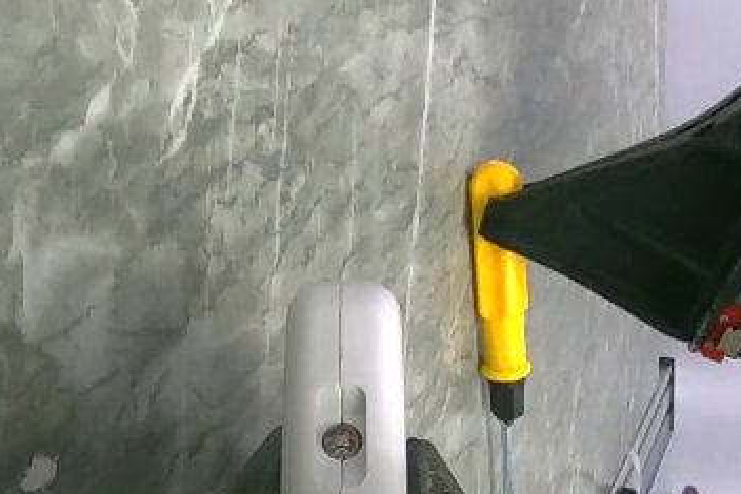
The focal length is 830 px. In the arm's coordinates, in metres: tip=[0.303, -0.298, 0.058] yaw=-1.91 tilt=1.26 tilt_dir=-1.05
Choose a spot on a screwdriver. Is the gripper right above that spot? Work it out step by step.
Screwdriver: at (497, 268)
Where the gripper would land: (168, 432)
Error right in the image ≈ 0.156 m
Error up in the image ≈ 0.038 m
Image right, in the arm's axes = (cos(yaw), sin(yaw)) = (cos(-1.91), sin(-1.91)) = (-0.333, -0.943)
Image up, in the arm's axes = (-sin(yaw), cos(yaw)) = (0.943, -0.333)
Move = error right × image right + error up × image up = 0.156 × (-0.333, -0.943) + 0.038 × (0.943, -0.333) = (-0.016, -0.160) m
New position = tip + move = (0.303, -0.298) + (-0.016, -0.160) = (0.287, -0.458) m
Distance to move = √((-0.016)² + (-0.160)²) = 0.161 m
Lined up (within 0.02 m)? 0.161 ≥ 0.02, so no
